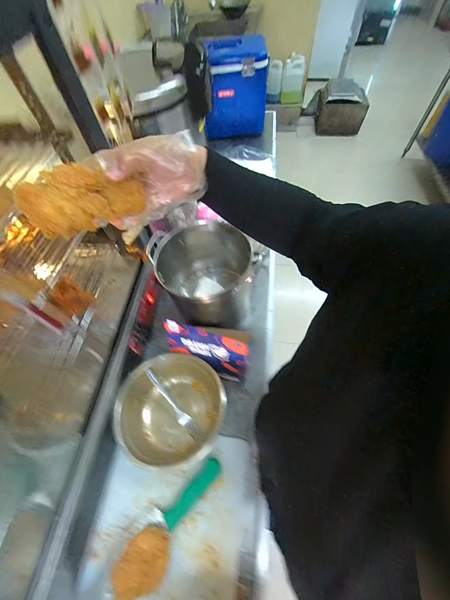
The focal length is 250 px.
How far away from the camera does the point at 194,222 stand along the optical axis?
57.7 centimetres

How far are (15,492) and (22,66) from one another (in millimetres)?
660

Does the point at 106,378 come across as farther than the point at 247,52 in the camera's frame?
No

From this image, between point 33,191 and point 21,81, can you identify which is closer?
point 33,191

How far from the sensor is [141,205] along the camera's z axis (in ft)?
0.99

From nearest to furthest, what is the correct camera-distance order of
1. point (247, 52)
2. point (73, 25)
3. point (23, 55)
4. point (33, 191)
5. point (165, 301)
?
point (33, 191), point (23, 55), point (73, 25), point (165, 301), point (247, 52)

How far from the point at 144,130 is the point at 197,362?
657mm

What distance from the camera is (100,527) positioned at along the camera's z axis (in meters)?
0.46

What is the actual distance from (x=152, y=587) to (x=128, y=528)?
0.296 feet

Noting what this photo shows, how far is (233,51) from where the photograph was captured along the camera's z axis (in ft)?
2.78

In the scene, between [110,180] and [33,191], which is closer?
[33,191]

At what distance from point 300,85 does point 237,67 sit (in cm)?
179.0

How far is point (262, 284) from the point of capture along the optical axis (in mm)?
712

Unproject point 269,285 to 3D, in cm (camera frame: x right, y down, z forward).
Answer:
(12.1, -4.0, 68.2)

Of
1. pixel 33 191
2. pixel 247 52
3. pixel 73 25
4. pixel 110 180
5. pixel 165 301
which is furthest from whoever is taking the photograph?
pixel 247 52

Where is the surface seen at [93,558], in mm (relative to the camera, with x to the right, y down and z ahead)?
(-230, 454, 438)

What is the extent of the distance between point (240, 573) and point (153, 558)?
14.5 cm

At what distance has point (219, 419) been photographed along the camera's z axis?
1.735ft

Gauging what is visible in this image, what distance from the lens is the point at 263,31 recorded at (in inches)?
76.84

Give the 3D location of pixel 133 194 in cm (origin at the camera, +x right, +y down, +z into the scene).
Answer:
(-10.6, -12.2, 29.0)

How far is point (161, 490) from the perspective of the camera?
18.61 inches

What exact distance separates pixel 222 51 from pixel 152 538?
1.27m

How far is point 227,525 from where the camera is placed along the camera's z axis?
0.45 metres
